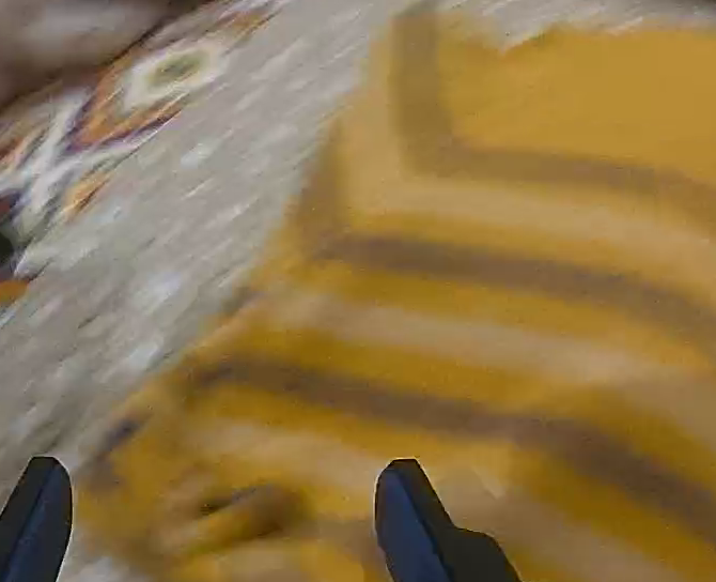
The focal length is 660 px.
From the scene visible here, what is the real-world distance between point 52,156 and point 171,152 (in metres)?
0.091

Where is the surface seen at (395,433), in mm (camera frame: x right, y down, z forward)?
(11, 40, 183)

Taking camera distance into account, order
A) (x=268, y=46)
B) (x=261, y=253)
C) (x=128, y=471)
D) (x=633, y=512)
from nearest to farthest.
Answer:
(x=633, y=512)
(x=128, y=471)
(x=261, y=253)
(x=268, y=46)

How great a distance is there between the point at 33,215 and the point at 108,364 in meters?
0.134

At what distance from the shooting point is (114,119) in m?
0.398

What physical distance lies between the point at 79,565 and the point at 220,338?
0.095 m

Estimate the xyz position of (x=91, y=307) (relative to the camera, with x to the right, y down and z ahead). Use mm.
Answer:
(-119, 7, 278)

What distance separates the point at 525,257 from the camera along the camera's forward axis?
0.191m

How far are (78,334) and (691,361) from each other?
0.239 meters

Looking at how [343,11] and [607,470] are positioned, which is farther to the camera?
[343,11]

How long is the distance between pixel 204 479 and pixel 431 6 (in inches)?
14.43

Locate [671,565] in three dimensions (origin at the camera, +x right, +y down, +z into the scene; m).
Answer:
(0.080, 0.065, 0.139)

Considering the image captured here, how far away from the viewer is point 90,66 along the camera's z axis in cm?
46.2

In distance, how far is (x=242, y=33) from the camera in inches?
18.05

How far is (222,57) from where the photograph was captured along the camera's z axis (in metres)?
0.435

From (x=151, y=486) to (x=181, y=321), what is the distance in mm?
85

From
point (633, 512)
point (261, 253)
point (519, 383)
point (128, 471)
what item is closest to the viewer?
point (633, 512)

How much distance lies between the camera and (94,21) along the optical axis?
0.433 meters

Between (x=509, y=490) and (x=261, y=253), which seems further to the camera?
(x=261, y=253)

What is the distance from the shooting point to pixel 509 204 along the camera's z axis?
20.6cm

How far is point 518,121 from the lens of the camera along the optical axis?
238 mm

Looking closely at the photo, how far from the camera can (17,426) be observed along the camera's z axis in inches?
9.40

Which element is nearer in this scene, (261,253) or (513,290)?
(513,290)
